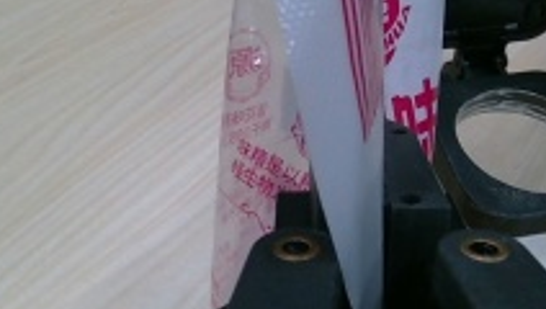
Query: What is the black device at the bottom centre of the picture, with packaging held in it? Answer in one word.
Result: Gripper
Query: How much distance lies between pixel 171,202 and the spot near 343,11, point to point in centimetres? Number only.
Result: 24.0
Query: please estimate depth for pixel 542,91
(in centimetres) Number only.
Result: 23.2
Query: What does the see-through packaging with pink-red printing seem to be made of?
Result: It seems to be made of thin, clear plastic film.
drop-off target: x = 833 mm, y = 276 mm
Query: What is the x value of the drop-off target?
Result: 833 mm
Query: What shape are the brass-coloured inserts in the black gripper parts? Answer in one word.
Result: Round
Query: Going by depth from the camera, is the spot near 343,11 the nearer one relative to pixel 75,70? Reply YES or NO.
Result: YES
Query: how far is pixel 318,305 from pixel 75,70 in real life
(in centimetres) Number only.
Result: 33.8
